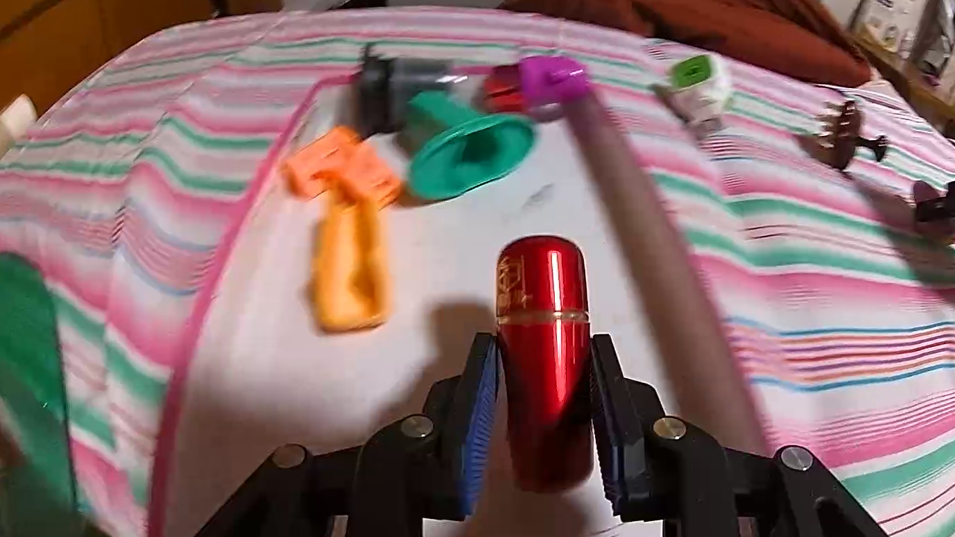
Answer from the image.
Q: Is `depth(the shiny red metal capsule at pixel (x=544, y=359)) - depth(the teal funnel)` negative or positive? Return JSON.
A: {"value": "negative"}
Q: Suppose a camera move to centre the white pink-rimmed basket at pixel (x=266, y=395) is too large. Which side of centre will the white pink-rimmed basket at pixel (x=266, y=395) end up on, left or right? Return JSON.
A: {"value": "right"}
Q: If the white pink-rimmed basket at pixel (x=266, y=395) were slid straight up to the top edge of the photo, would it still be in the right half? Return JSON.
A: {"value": "no"}
